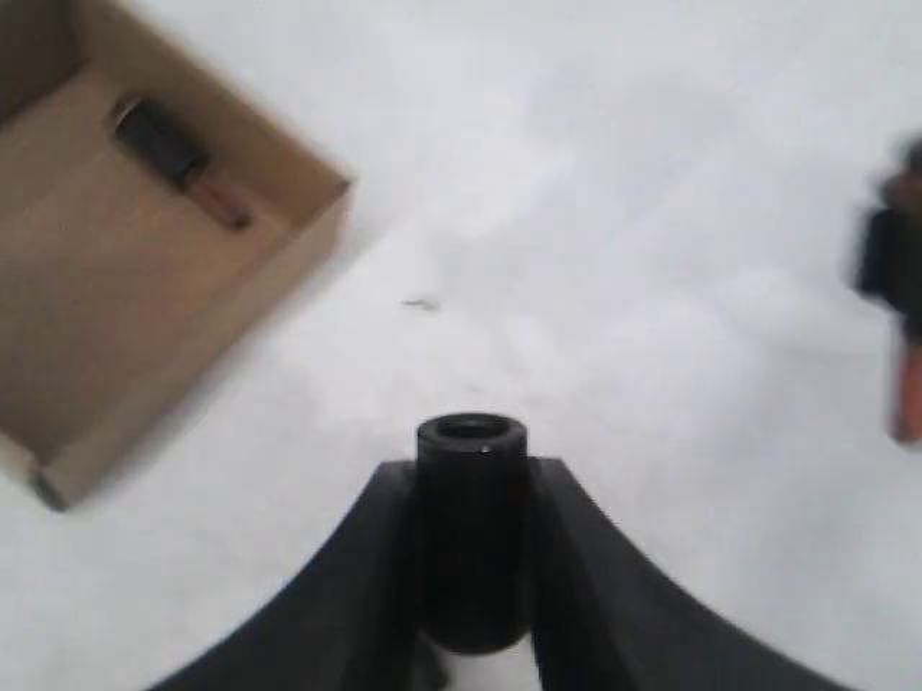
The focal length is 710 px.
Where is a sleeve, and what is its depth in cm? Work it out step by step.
Location: (471, 554)
Opposite edges: (472, 413), (472, 654)
Size in the image = 654 - 413 = 241 px
Actual size ≈ 3.6 cm
Depth = focal length · actual size / size in the image = 710 · 3.6 / 241 = 10.6 cm
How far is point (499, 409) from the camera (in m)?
0.36
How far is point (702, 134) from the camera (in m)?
0.48
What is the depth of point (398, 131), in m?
0.42
